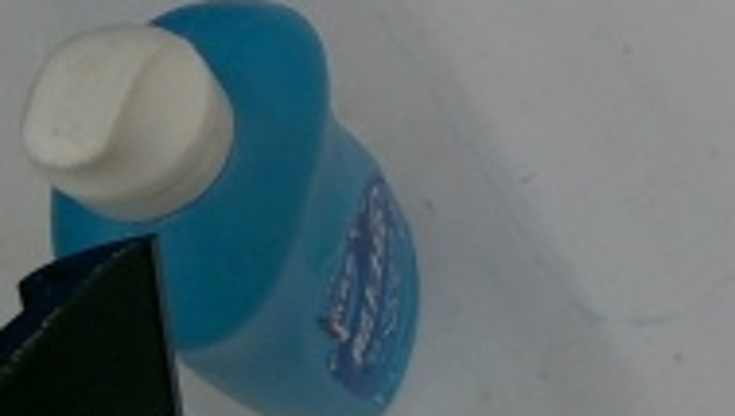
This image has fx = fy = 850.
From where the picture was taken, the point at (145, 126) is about 13.9 centimetres away.
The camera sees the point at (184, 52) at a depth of 14.7 centimetres.
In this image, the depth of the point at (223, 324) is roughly 16.5 centimetres.
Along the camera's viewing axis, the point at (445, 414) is 30.4 centimetres out.
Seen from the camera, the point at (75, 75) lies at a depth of 14.1 centimetres.
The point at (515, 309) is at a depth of 31.2 centimetres.
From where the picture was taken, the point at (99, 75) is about 14.0 centimetres away.
